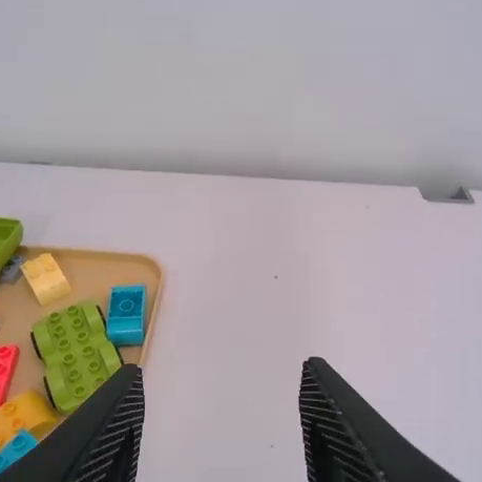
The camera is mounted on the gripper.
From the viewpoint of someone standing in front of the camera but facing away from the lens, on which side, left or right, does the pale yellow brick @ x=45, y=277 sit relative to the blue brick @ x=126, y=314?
left

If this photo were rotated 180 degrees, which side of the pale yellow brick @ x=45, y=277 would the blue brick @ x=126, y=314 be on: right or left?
left

